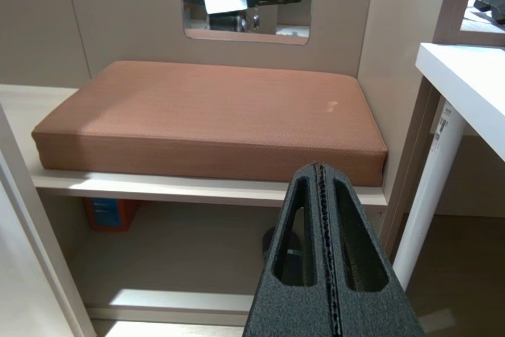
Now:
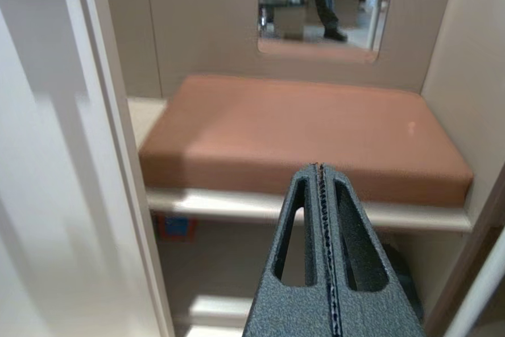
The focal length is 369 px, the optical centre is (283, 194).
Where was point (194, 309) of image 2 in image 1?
[117, 301]
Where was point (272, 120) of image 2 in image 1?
[187, 101]
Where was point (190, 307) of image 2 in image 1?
[113, 299]
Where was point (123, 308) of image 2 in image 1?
[23, 299]
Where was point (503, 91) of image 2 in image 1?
[406, 57]
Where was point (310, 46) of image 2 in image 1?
[242, 33]
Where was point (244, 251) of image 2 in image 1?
[179, 243]
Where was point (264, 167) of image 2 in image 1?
[165, 144]
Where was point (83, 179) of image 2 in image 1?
out of view
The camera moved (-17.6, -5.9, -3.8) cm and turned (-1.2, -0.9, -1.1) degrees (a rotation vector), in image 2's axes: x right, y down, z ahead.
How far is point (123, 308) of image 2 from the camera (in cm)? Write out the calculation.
In image 1: (23, 299)
Lens distortion: small
Corrected for the turn = (23, 299) rotated by (1.2, 0.9, 1.1) degrees = (31, 285)
Disparity in x = 31 - 123 = -92 px
Pixels from centre = 31 - 283 = -252 px
Depth = (focal length · move right - pixels from centre · move ahead) / disparity = (369 · (-17.6) - (-252) · (-3.8)) / (-92) = (-6494.4 - 957.6) / (-92) = -7452 / (-92) = 81.0 cm
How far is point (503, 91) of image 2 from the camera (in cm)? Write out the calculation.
In image 1: (406, 57)
Lens distortion: small
Corrected for the turn = (406, 57) rotated by (1.2, 0.9, 1.1) degrees = (416, 50)
Disparity in x = 416 - 503 = -87 px
Pixels from centre = 416 - 283 = 133 px
Depth = (focal length · move right - pixels from centre · move ahead) / disparity = (369 · (-17.6) - 133 · (-3.8)) / (-87) = (-6494.4 - (-505.4)) / (-87) = -5989 / (-87) = 68.8 cm
